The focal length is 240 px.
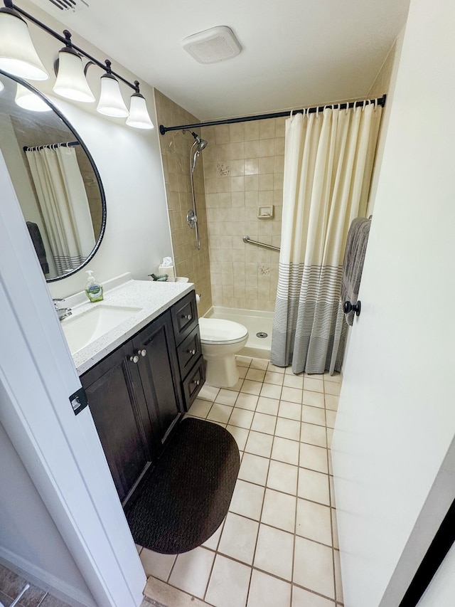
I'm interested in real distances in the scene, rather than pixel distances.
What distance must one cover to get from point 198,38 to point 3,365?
66.2 inches

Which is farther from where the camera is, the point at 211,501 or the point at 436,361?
the point at 211,501

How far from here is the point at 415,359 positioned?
1.60ft

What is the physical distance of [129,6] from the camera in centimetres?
103

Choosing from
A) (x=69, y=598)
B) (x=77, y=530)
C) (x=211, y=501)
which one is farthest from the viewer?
(x=211, y=501)

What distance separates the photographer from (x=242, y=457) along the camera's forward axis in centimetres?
139

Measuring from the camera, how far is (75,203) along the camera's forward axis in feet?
4.23

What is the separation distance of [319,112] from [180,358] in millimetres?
1826

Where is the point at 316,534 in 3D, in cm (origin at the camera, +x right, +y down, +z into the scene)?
(39, 102, 106)

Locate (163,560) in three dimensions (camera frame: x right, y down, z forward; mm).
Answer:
(-268, 1070, 997)

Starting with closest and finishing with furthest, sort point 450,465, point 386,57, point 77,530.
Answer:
point 450,465
point 77,530
point 386,57

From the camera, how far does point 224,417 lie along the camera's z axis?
1654 mm

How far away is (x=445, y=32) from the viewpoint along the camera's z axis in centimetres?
46

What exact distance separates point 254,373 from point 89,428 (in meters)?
1.58

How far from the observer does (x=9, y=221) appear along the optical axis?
0.41 m

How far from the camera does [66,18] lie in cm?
108

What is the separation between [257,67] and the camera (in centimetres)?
151

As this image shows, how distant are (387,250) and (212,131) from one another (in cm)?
241

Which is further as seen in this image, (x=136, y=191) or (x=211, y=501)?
(x=136, y=191)

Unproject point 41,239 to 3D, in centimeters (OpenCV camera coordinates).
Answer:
(-89, -31, 114)

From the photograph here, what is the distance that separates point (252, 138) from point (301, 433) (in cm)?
257

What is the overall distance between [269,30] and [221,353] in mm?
1854

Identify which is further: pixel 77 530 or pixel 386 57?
pixel 386 57
